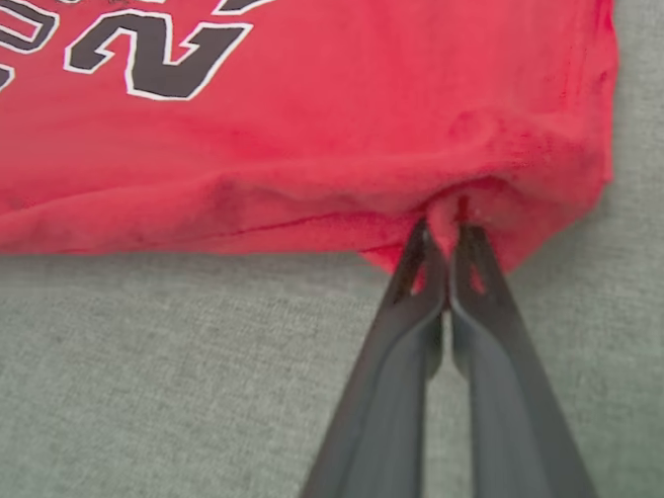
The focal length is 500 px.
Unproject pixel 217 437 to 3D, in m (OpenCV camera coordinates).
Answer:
(-0.028, 0.048, 0.140)

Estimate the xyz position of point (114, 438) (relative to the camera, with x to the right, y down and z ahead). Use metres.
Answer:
(-0.056, 0.050, 0.150)

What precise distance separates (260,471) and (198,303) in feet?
0.17

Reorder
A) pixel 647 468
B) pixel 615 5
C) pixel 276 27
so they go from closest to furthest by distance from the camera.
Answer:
pixel 647 468 < pixel 615 5 < pixel 276 27

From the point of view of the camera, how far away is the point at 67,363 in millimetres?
164

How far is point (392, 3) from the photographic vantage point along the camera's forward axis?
0.19 m

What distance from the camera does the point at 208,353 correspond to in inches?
5.90

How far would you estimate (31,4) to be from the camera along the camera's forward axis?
0.26 meters

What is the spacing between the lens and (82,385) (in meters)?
0.16

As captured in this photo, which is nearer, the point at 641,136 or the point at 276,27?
the point at 641,136

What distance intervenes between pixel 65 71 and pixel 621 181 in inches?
8.78

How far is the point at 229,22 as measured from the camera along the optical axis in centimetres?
21.1

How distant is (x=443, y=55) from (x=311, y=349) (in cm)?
10.8

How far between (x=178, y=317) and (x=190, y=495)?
47 mm

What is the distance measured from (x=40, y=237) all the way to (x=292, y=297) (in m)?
0.09

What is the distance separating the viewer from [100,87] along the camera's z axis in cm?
21.3

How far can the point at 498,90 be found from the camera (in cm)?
15.0

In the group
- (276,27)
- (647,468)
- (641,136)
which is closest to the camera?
(647,468)

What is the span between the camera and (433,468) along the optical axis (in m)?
0.12

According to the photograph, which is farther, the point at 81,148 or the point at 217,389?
the point at 81,148

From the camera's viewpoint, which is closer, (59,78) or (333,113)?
(333,113)

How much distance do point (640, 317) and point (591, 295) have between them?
1.3 centimetres

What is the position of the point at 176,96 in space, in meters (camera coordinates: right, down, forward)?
(-0.057, -0.058, 0.197)
